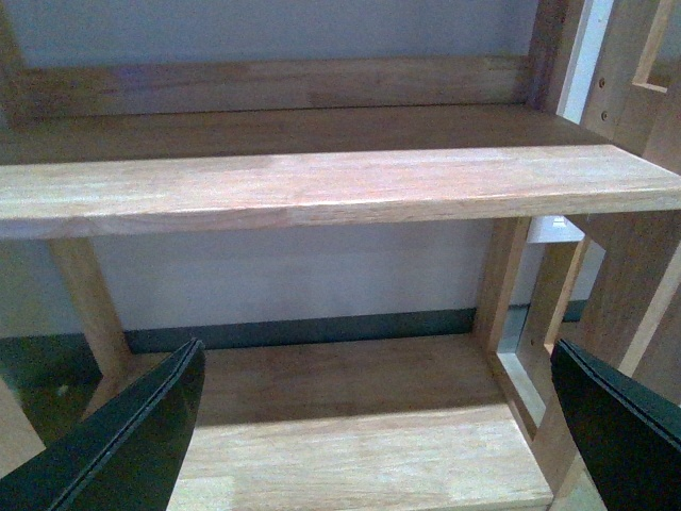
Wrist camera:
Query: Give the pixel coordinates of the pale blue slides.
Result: I don't see any pale blue slides in this image.
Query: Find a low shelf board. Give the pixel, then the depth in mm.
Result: (363,448), 569 mm
